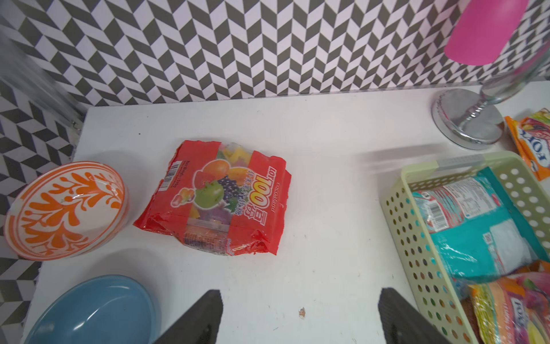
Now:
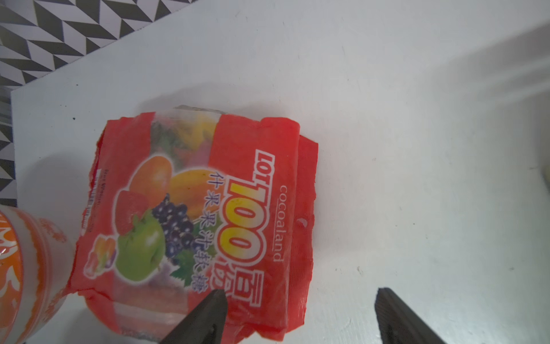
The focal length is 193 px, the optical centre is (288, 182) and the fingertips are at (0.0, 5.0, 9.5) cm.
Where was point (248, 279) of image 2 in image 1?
[261, 213]
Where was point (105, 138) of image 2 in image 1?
[183, 147]
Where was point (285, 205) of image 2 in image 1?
[278, 190]
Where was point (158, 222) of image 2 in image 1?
[220, 185]
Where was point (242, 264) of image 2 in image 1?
[259, 207]
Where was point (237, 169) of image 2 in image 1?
[260, 171]
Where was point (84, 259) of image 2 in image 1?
[171, 198]
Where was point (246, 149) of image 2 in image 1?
[264, 165]
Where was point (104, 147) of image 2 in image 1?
[182, 151]
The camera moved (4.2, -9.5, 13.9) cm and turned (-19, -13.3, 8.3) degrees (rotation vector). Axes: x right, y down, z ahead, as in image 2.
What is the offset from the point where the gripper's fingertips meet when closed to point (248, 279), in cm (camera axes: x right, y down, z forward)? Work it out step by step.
Match in image 1: (261, 213)
Lens distortion: small
Without the rotation = (261, 213) rotated by (19, 13.3, -8.3) degrees = (306, 149)
Disparity in y = 149 - 279 = -130 px
Pixels from centre = 149 - 182 = -33 px
Depth = (focal length × move down - pixels from centre × move ahead) / disparity = (193 × (-9.5) - (-33) × 13.9) / (-130) = (-1833.5 - (-458.7)) / (-130) = -1374.8 / (-130) = 10.6 cm
Right of the camera ≈ -2.2 cm
Down from the camera ≈ 5.0 cm
From the fingertips = (right, down, depth) - fingertips = (-2.2, 5.0, 10.6) - (0.0, 5.0, 9.5) = (-2.2, 0.0, 1.1) cm
Would the fingertips close on that exact spot? maybe
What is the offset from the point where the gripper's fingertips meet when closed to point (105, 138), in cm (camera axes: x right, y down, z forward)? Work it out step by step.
Match in image 1: (183, 147)
Lens distortion: small
Without the rotation = (183, 147) rotated by (19, 13.3, -8.3) degrees = (219, 95)
Disparity in x = 219 - 105 = 114 px
Pixels from centre = 219 - 288 = -69 px
Depth = (focal length × move right - pixels from centre × move ahead) / disparity = (193 × 4.2 - (-69) × 13.9) / 114 = (810.6 - (-959.1)) / 114 = 1769.7 / 114 = 15.5 cm
Right of the camera ≈ -14.8 cm
Down from the camera ≈ -3.3 cm
From the fingertips = (right, down, depth) - fingertips = (-14.8, -3.3, 15.5) - (0.0, 5.0, 9.5) = (-14.8, -8.3, 6.0) cm
Would the fingertips close on that exact spot? no
